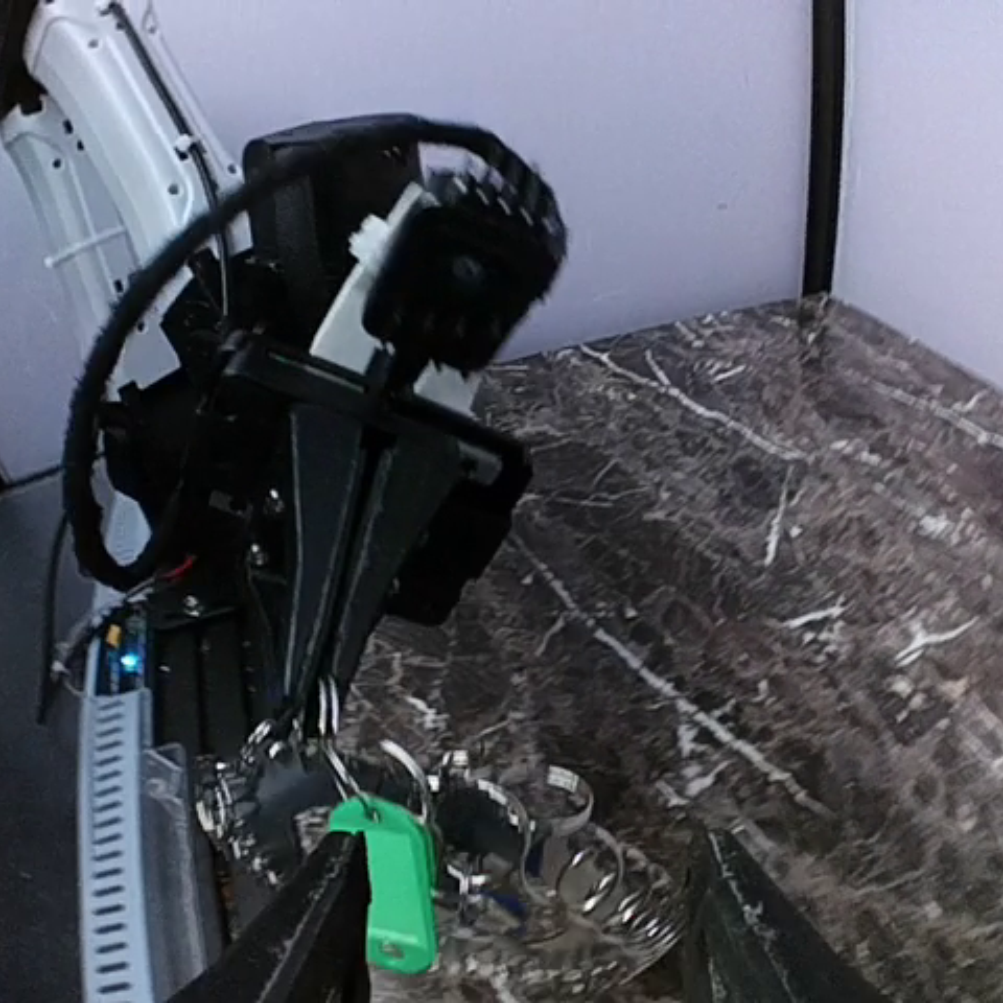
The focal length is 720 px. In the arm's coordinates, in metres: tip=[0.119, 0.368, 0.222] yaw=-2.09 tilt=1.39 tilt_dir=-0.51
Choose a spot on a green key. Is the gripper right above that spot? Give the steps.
Green key: pixel (402, 855)
Spot straight below the gripper: below the image
Offset right in the image ≈ -0.029 m
Offset up in the image ≈ 0.021 m
Image right, in the arm's axes = (cos(yaw), sin(yaw)) = (cos(-2.09), sin(-2.09)) = (-0.496, -0.868)
Image up, in the arm's axes = (-sin(yaw), cos(yaw)) = (0.868, -0.496)
Move = offset right * image right + offset up * image up = -0.029 * (-0.496, -0.868) + 0.021 * (0.868, -0.496) = (0.033, 0.015) m
Goal = tip + move = (0.119, 0.368) + (0.033, 0.015) = (0.152, 0.383) m
Length of the move = sqrt(0.033^2 + 0.015^2) = 0.036 m
Lined up (within 0.02 m)? 0.036 >= 0.02, so no
